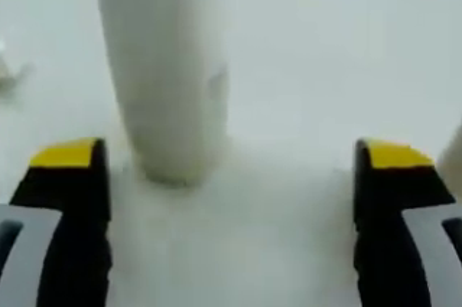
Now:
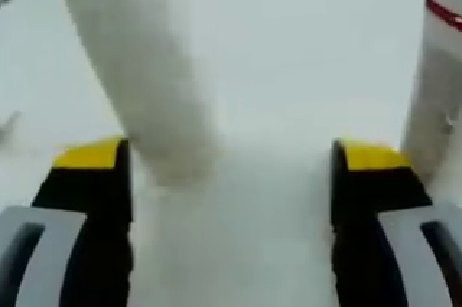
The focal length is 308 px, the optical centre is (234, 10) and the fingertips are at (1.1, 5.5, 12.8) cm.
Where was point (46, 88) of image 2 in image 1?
[65, 46]
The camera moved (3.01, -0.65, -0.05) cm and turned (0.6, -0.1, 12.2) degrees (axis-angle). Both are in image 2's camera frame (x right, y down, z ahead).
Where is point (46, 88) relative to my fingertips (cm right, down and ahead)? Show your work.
In image 1: (65, 46)
Lens distortion: too large to triangulate
Depth ≈ 21.1 cm
Right of the camera ≈ -15.2 cm
Down from the camera ≈ 6.3 cm
Offset = (right, down, depth) − fingertips = (-15.2, 6.3, 21.1) − (1.1, 5.5, 12.8) = (-16.3, 0.8, 8.3) cm
Would closing now pinch that exact spot? no
